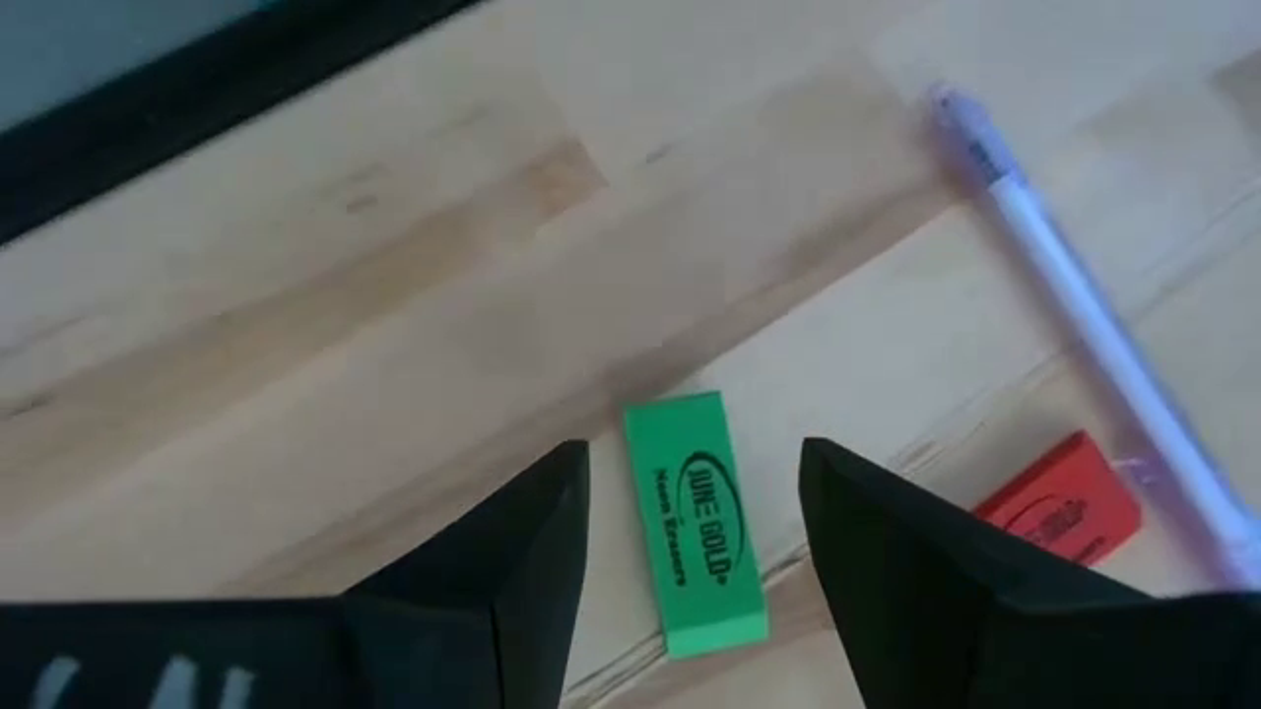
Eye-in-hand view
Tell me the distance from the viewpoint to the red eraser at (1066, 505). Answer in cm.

~13.3 cm

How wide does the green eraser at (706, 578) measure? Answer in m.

~0.019 m

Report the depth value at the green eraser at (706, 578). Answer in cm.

~12.2 cm

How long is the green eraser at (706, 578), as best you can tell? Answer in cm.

~4.8 cm

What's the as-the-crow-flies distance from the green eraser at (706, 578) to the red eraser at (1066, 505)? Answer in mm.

~79 mm

